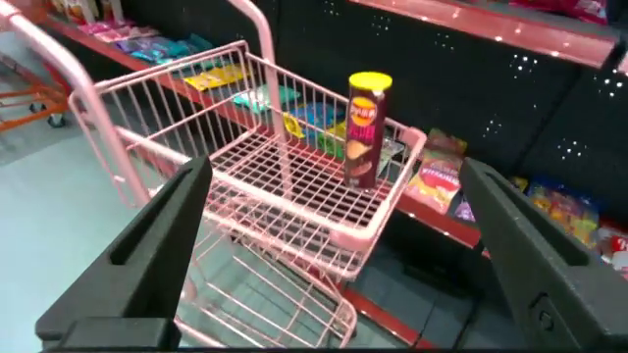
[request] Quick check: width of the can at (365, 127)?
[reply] 64 mm
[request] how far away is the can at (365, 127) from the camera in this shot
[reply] 543 mm
